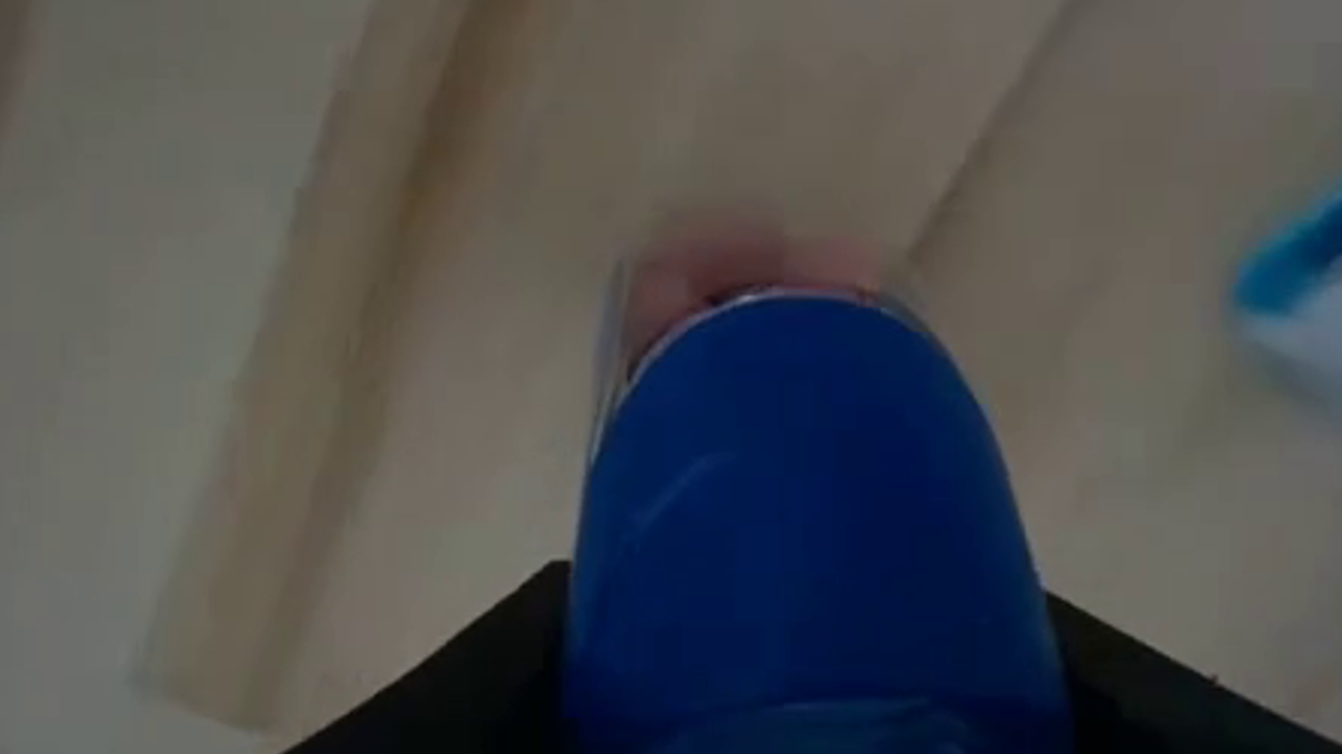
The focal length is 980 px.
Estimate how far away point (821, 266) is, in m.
0.17
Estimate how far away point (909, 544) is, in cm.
7.7
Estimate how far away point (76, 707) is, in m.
0.20
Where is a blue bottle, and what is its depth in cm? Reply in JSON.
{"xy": [812, 701], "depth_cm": 7.0}
